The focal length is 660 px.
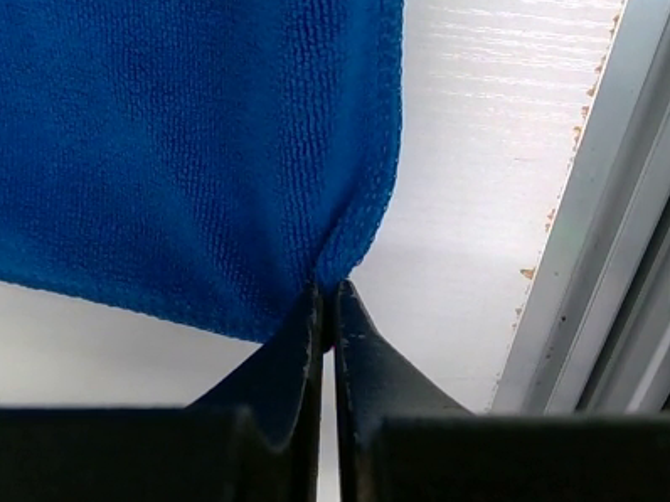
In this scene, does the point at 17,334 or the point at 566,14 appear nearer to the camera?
the point at 566,14

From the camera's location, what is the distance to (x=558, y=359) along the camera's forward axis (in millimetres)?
220

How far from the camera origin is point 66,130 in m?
0.159

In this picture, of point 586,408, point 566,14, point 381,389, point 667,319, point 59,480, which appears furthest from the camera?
point 586,408

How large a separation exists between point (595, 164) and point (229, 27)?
0.105 metres

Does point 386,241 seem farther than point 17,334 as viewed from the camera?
No

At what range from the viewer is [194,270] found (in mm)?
173

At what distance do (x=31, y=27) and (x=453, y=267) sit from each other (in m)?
0.121

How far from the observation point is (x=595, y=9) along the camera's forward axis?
0.139 meters

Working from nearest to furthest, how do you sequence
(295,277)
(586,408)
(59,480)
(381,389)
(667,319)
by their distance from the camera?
(59,480) → (381,389) → (295,277) → (667,319) → (586,408)

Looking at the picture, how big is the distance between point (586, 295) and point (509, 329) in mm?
35

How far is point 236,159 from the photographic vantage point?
0.156 meters

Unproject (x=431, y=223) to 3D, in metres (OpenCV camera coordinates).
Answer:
(0.026, -0.007, 0.171)

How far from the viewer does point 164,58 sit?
0.148 metres

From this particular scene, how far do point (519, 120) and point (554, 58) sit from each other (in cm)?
1.6

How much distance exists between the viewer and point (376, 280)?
0.597ft

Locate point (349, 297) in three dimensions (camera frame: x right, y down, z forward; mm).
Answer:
(3, 10, 134)

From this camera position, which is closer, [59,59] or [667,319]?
[59,59]

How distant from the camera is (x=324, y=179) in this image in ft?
0.498

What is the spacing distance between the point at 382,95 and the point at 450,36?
0.80 inches

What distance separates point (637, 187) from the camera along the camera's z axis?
7.19 inches

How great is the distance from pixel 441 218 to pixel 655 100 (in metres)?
0.065

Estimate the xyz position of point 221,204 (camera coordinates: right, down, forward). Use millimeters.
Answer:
(-28, -11, 162)
